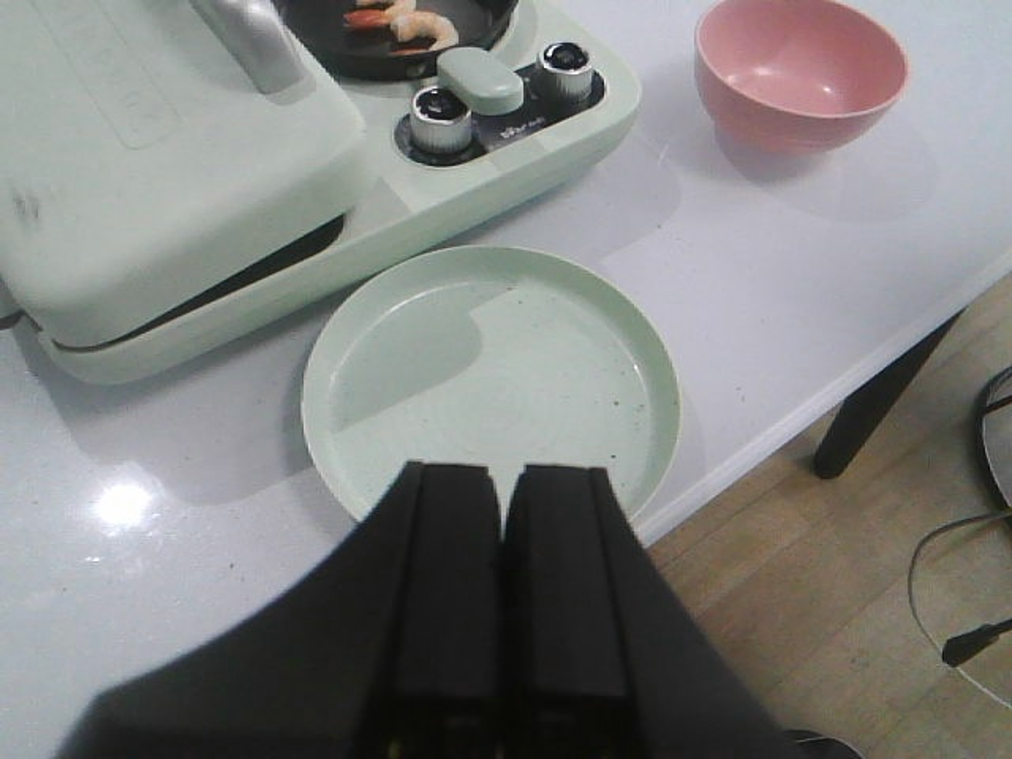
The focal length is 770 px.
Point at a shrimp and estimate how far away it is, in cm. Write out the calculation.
Position in the image: (405, 27)
Edges: (395, 35), (453, 26)
Apparent span = sqrt((453 - 395)^2 + (35 - 26)^2) = 59 px
Physical span ≈ 3.6 cm
Distance from the camera = focal length * physical span / apparent span = 770 * 3.6 / 59 = 47.0 cm
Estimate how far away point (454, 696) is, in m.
0.071
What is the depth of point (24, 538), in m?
0.347
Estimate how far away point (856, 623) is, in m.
1.125
